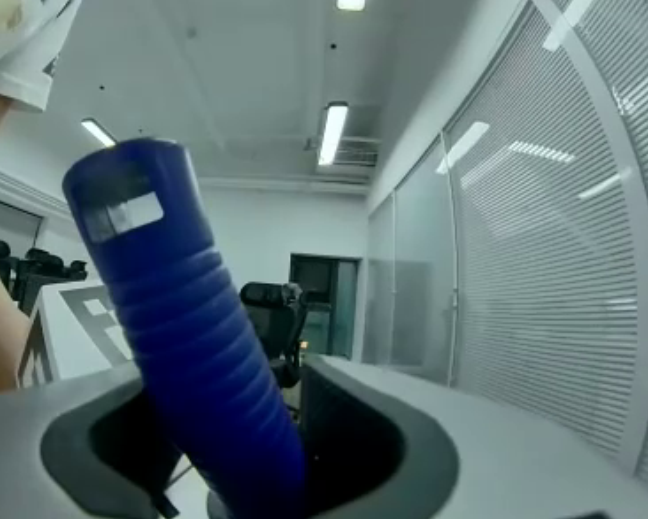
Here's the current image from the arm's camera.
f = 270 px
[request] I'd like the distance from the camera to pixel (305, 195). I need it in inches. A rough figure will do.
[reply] 183 inches.
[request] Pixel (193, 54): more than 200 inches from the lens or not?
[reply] No.
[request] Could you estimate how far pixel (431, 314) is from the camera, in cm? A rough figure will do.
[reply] 241 centimeters.
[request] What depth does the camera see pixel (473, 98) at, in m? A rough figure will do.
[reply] 1.87 meters.
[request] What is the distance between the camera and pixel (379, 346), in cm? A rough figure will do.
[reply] 360 centimeters.
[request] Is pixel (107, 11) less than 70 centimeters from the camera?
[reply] No.
